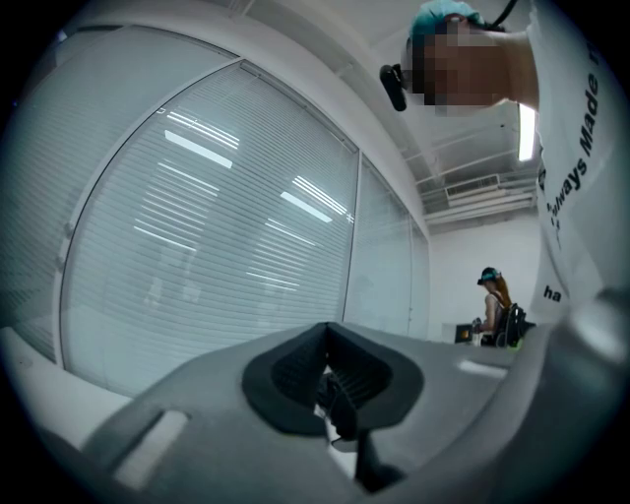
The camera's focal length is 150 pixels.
### what is distance of the spot at (448, 286) to the camera
2.37 meters.

### Guess how far the spot at (233, 319) is from the lens.
0.55 meters.

### Which sits closer to the camera, the spot at (423, 278) or the spot at (385, 157), in this frame?
The spot at (385, 157).

